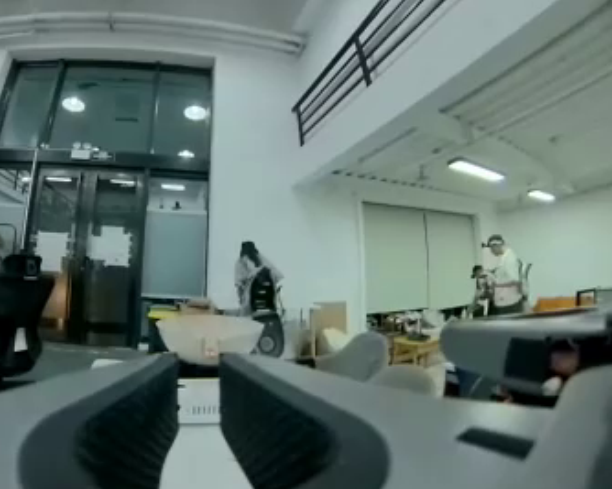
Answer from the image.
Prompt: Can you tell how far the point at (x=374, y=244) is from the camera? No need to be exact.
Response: 4.4 meters.

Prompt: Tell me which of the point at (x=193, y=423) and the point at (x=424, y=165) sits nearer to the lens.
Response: The point at (x=193, y=423).

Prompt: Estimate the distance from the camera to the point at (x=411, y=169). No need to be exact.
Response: 3.9 meters.

